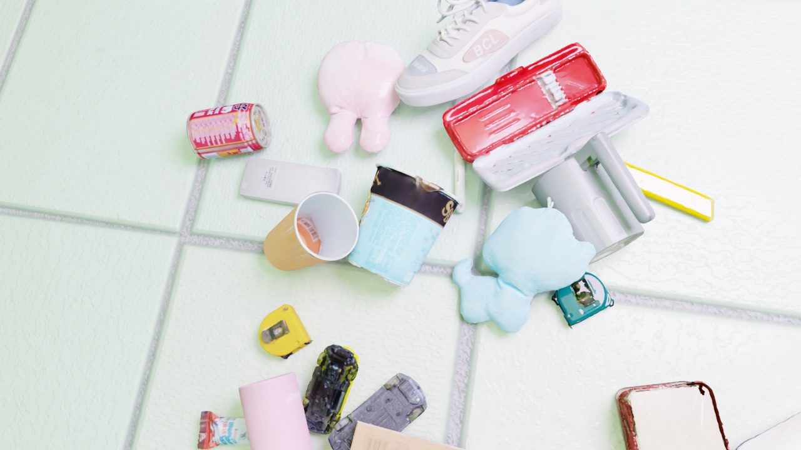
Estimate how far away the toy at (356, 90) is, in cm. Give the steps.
Edges: (370, 41), (370, 152)
Actual size ~ 14.6 cm
Size in the image = 152 - 41 = 111 px
Focal length ~ 570 px
Depth = focal length * actual size / size in the image = 570 * 14.6 / 111 = 75.0 cm
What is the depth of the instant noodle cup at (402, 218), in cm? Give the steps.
Edges: (420, 177), (374, 274)
Actual size ~ 12.5 cm
Size in the image = sqrt((420 - 374)**2 + (274 - 177)**2) = 107 px
Depth = focal length * actual size / size in the image = 570 * 12.5 / 107 = 66.6 cm
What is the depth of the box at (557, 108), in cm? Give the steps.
Edges: (462, 158), (605, 78)
Actual size ~ 19.4 cm
Size in the image = sqrt((605 - 462)**2 + (158 - 78)**2) = 164 px
Depth = focal length * actual size / size in the image = 570 * 19.4 / 164 = 67.4 cm
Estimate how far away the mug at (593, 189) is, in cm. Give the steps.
Edges: (565, 160), (628, 244)
Actual size ~ 11.3 cm
Size in the image = sqrt((628 - 565)**2 + (244 - 160)**2) = 105 px
Depth = focal length * actual size / size in the image = 570 * 11.3 / 105 = 61.3 cm
